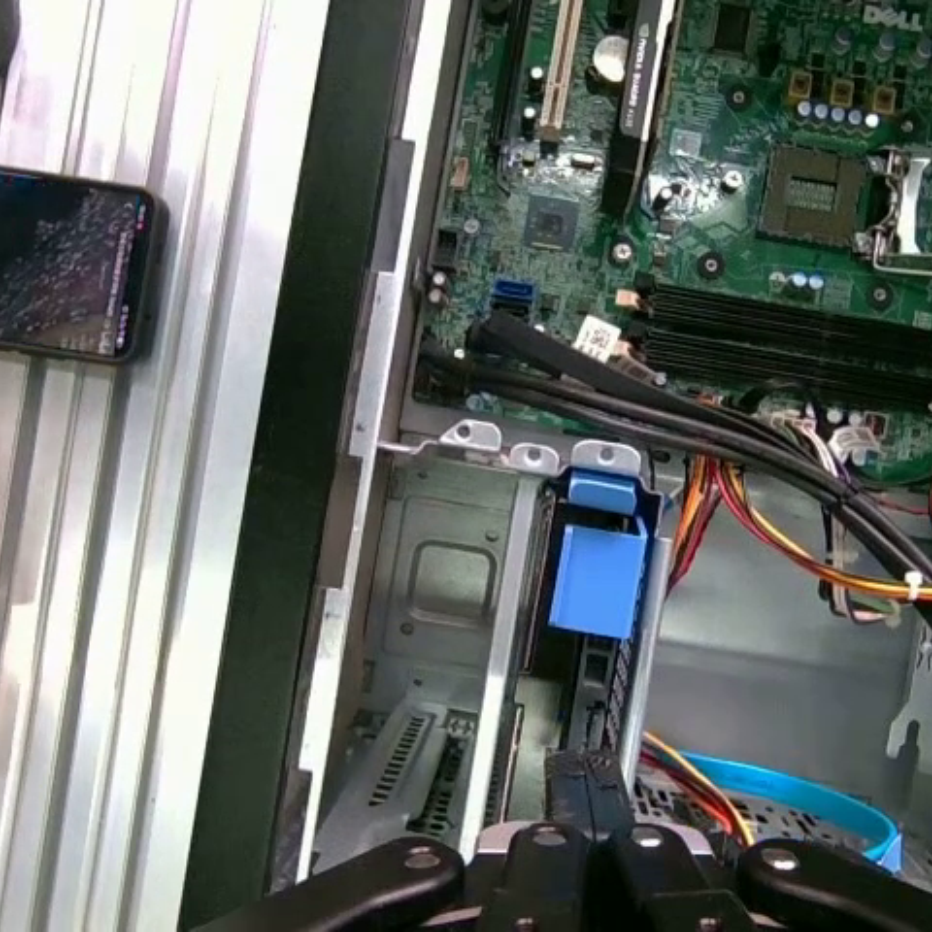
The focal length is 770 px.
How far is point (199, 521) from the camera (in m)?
0.35
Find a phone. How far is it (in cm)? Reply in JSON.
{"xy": [26, 259], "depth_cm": 33.7}
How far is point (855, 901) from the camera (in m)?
0.10
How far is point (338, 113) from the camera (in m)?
0.18
